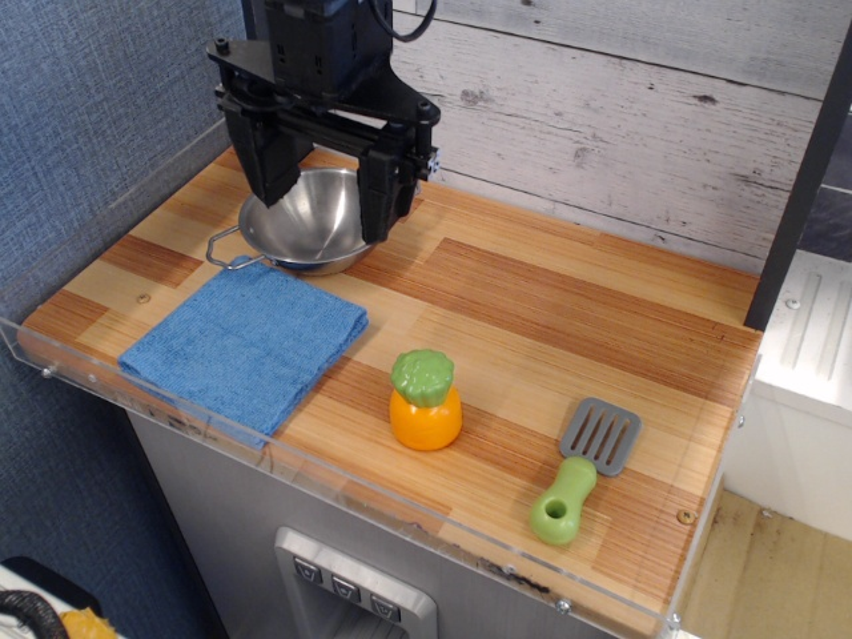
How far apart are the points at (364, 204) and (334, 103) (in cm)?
4.4
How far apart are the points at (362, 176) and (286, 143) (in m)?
0.059
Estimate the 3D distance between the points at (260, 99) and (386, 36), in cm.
5.9
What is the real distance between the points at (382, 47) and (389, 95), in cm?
2.6
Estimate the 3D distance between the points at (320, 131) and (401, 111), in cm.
4.2
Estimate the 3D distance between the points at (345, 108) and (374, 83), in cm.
1.8
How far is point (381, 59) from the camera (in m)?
0.322
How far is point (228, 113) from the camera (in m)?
0.330
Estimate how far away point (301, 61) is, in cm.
29.6
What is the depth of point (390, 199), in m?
0.320
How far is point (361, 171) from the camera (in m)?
0.315
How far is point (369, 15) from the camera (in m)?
0.301
